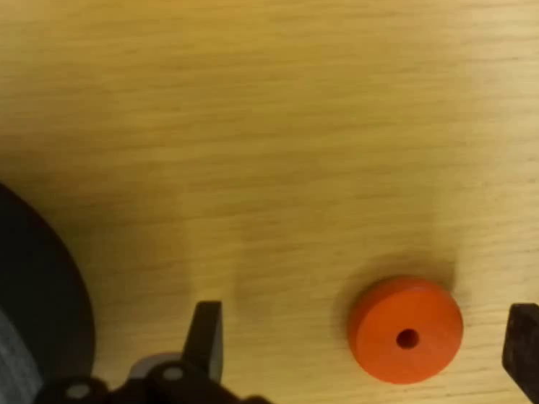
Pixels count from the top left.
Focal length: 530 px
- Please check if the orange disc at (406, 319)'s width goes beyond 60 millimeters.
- No
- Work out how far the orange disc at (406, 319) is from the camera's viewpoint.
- ~0.17 meters
